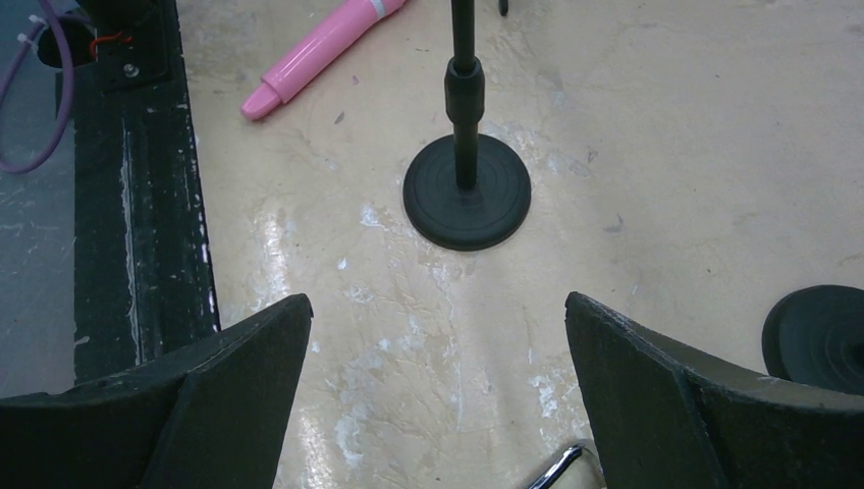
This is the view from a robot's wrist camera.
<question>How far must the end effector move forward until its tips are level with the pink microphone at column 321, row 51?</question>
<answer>34.9cm</answer>
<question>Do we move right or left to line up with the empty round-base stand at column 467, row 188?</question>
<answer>right</answer>
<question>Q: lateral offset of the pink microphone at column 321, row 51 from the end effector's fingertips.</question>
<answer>11.2cm left</answer>
